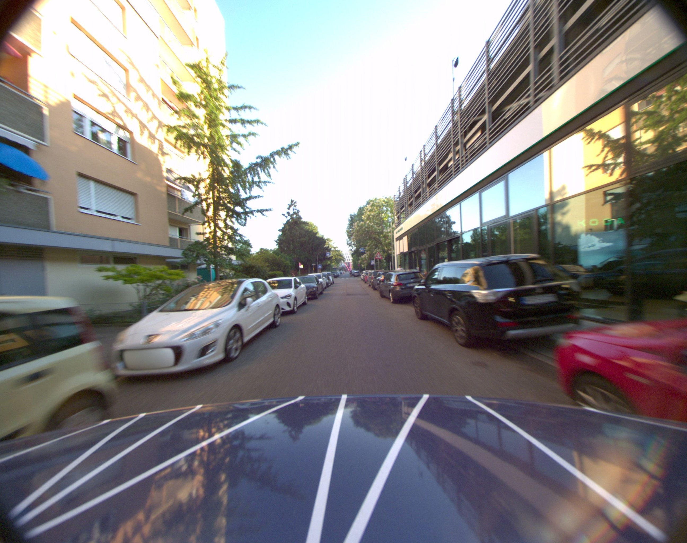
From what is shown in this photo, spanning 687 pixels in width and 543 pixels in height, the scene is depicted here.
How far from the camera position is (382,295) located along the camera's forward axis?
535 inches

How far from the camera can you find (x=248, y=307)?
5101 mm

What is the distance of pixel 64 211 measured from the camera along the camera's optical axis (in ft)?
26.6

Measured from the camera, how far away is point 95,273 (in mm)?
9004

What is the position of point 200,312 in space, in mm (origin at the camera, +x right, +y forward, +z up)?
(-2754, 4591, -737)

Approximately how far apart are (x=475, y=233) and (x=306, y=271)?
57962 mm

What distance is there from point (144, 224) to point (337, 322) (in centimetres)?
1048

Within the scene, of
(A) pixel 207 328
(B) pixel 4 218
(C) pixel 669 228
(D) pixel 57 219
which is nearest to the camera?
(A) pixel 207 328

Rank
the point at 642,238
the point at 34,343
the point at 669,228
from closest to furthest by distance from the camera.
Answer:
the point at 34,343 < the point at 669,228 < the point at 642,238

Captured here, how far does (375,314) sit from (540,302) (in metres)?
5.78

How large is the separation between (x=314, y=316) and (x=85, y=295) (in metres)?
8.28

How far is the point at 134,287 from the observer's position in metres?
9.31

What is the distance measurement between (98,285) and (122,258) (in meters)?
1.52

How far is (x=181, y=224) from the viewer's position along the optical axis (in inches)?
712

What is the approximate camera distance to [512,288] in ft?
12.8

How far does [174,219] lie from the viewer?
16.9 m

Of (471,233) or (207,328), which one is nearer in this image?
(207,328)

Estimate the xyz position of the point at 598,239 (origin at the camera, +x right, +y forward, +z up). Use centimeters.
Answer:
(2490, 2370, 341)

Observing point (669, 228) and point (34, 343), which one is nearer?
point (34, 343)

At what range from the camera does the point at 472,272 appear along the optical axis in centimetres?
442

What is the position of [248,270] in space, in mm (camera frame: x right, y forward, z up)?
(-6969, 17391, 267)

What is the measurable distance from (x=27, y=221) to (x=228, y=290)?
22.6ft

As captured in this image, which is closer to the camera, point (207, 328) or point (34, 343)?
point (34, 343)
